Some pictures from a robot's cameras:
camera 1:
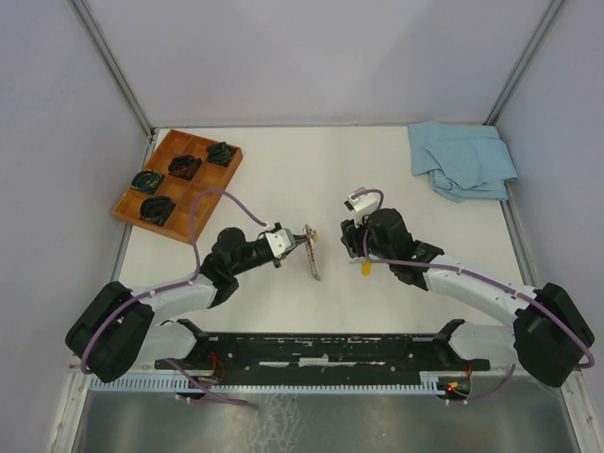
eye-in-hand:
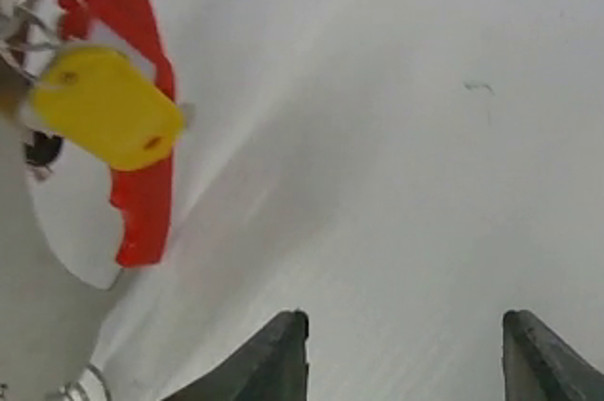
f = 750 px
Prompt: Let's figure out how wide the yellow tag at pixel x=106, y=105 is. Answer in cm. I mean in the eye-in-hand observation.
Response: Something like 2.4cm.

